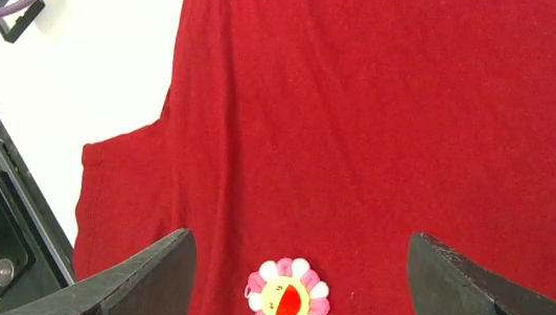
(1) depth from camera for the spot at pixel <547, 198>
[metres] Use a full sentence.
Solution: The range from the camera to the spot at pixel <547, 198> is 0.313 m.
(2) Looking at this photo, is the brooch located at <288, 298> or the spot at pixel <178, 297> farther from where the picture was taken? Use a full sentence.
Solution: Of the brooch located at <288, 298> and the spot at pixel <178, 297>, the one farther from the camera is the brooch located at <288, 298>.
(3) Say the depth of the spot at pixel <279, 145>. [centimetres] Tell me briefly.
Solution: The depth of the spot at pixel <279, 145> is 41.2 cm.
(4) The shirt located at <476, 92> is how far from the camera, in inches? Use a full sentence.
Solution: In camera coordinates, the shirt located at <476, 92> has a depth of 13.8 in.
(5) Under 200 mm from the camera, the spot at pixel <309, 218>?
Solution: No.
